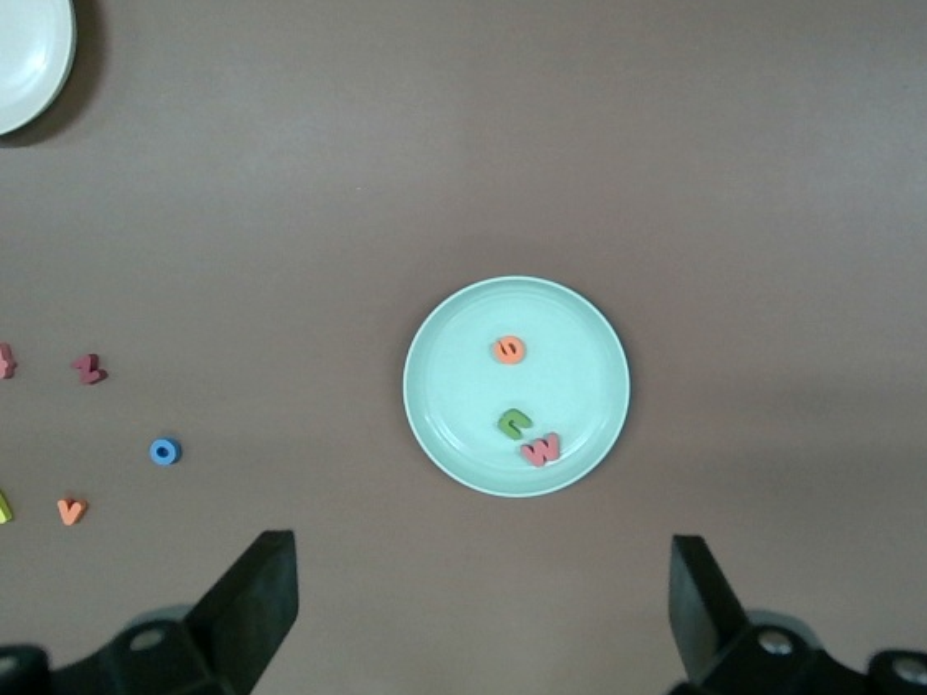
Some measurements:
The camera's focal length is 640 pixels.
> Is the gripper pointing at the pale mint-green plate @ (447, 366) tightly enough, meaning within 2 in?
no
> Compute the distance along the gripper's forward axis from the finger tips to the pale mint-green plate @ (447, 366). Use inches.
16.1
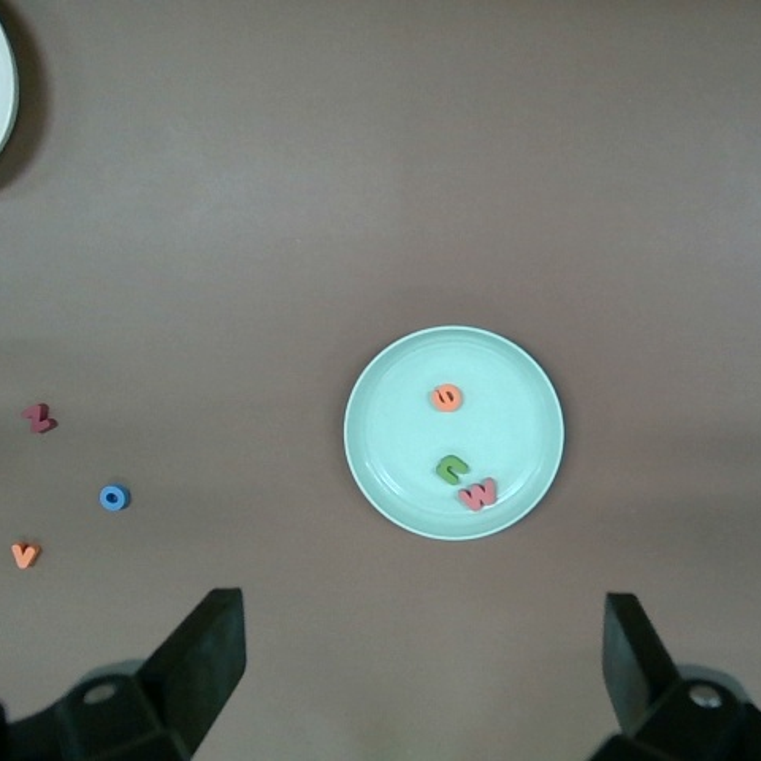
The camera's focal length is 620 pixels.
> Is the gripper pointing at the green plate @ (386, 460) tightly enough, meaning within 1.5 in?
no
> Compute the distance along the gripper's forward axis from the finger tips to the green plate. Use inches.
16.1
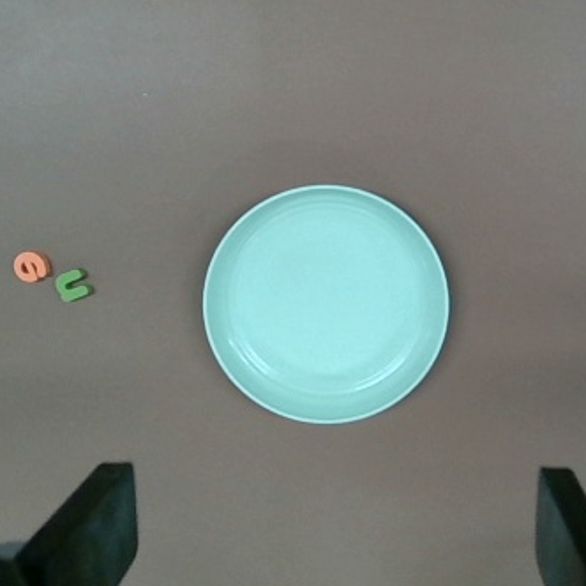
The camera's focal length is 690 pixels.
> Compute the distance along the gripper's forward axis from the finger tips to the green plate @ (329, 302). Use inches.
16.0
